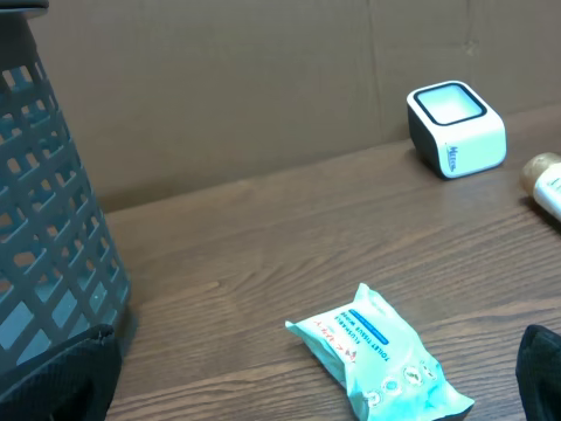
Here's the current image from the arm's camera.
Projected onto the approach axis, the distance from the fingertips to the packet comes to 125 millimetres.
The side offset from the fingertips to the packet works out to 34 millimetres to the right.
